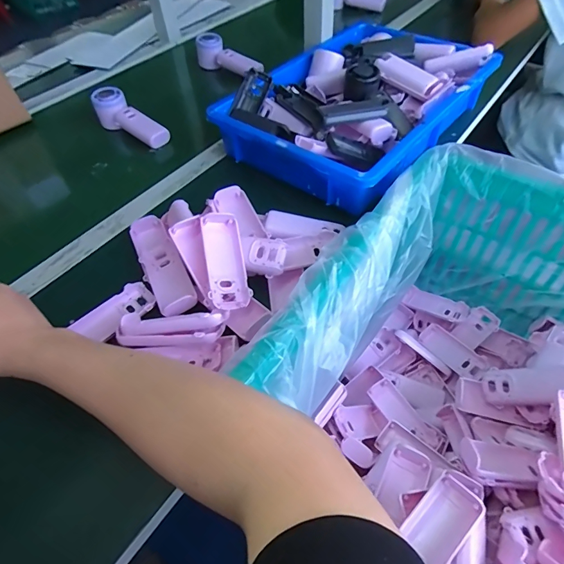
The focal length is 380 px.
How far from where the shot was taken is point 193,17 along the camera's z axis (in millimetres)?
986

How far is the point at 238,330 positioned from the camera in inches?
16.77

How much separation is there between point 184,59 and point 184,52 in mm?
17

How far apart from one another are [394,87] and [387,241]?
1.118 feet

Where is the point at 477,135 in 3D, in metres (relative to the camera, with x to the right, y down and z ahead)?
(0.543, -0.406, 1.062)

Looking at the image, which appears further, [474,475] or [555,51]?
[555,51]

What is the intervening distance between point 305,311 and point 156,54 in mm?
876

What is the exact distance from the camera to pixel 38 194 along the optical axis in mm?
797

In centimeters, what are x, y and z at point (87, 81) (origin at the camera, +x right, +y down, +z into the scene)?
(-42.0, -43.2, 82.7)

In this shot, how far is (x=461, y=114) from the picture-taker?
2.180 feet

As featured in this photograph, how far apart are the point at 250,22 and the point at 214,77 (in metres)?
0.848

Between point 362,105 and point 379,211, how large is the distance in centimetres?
21.6

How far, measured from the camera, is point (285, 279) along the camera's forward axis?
45.4 cm

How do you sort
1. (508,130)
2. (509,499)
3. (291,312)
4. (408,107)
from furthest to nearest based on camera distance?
(508,130) → (408,107) → (509,499) → (291,312)

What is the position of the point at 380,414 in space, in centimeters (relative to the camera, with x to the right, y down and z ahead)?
(14.1, 19.0, 54.7)

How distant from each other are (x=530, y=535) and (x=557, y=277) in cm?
32.2

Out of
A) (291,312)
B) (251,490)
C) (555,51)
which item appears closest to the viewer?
(251,490)

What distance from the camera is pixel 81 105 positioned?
88.1cm

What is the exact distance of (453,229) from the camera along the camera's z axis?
562 millimetres

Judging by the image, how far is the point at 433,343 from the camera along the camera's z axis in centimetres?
62.9

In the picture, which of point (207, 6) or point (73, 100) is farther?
point (207, 6)

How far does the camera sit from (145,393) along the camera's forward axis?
0.269m

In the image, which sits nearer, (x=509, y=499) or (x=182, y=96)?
(x=509, y=499)
